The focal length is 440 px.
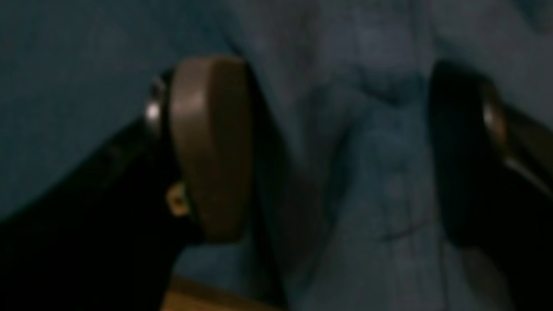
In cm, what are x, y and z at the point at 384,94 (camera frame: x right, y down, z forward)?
(2.7, -1.5, 10.5)

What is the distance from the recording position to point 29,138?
0.117m

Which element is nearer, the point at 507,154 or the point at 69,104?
the point at 507,154

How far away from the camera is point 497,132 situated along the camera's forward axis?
7.4 cm

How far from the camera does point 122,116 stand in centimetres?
11.4

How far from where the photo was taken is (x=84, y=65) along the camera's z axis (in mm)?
113

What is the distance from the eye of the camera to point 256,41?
0.335ft

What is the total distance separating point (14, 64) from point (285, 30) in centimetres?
6.7

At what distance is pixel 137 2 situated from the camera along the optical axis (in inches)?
4.31

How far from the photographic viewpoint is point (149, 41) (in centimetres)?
11.1

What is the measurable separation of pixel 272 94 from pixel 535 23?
2.78 inches

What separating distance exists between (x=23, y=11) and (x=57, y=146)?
34 mm

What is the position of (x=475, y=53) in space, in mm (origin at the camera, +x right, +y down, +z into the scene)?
(51, -26, 104)

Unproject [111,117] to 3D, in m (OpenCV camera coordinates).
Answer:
(-0.040, -0.010, 0.114)

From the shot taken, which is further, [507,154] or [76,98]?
[76,98]

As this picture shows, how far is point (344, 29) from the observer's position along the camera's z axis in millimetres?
103

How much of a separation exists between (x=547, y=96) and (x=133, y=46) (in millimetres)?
106

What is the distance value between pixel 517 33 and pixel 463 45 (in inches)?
0.60

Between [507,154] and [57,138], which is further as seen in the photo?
[57,138]

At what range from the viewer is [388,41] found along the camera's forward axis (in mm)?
103

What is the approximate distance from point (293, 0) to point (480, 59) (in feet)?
0.163
